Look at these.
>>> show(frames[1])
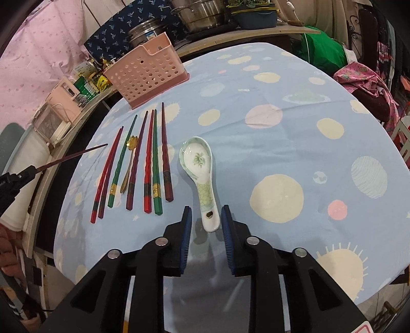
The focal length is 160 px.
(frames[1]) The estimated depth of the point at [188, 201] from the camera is 6.3 inches.
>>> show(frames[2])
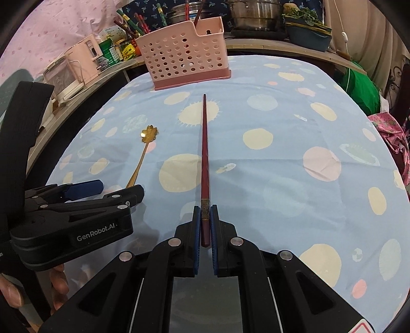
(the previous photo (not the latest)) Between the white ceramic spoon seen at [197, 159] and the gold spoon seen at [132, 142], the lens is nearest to the white ceramic spoon.
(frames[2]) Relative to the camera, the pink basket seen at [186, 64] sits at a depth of 10.9 inches.
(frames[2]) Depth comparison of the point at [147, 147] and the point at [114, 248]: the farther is the point at [147, 147].
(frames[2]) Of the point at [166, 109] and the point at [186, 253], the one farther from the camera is the point at [166, 109].
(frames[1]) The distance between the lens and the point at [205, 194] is 5.8 inches.
